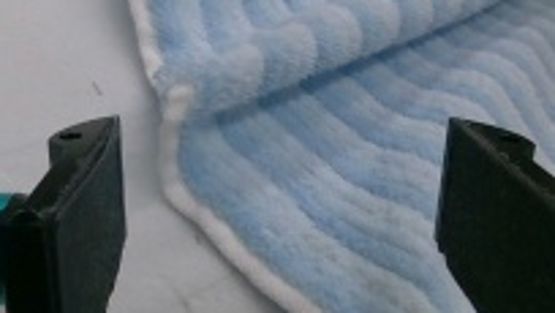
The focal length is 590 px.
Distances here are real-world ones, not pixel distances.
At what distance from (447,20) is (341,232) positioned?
11.2 cm

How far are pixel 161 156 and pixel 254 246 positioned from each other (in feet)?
0.118

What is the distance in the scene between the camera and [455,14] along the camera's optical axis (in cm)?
23.5

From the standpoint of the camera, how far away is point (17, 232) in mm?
67

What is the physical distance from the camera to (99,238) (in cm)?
8.4

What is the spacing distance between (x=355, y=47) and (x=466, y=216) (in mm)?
111

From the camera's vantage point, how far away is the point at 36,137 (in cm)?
15.5

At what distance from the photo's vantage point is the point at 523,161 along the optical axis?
90 millimetres

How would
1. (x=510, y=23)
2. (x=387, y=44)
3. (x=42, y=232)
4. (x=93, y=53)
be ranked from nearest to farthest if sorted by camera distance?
(x=42, y=232) → (x=93, y=53) → (x=387, y=44) → (x=510, y=23)

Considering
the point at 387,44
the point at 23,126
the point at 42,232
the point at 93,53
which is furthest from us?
the point at 387,44

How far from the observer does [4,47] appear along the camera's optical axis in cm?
17.2

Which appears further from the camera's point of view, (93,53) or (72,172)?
(93,53)

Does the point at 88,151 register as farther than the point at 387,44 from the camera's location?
No

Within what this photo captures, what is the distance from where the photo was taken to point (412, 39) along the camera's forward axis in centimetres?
22.4

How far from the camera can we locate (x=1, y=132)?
15.2cm

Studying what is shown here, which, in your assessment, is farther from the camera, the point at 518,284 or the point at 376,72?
the point at 376,72

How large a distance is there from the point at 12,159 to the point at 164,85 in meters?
0.050

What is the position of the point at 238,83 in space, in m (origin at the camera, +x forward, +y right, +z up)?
(0.172, -0.012, 0.022)

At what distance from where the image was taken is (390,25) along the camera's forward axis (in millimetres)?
209

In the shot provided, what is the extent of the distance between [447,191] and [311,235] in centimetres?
5.9

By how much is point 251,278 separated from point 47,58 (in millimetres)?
92

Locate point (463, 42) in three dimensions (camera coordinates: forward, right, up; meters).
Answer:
(0.240, 0.073, 0.046)

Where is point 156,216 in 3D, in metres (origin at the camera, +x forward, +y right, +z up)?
(0.150, -0.031, -0.015)
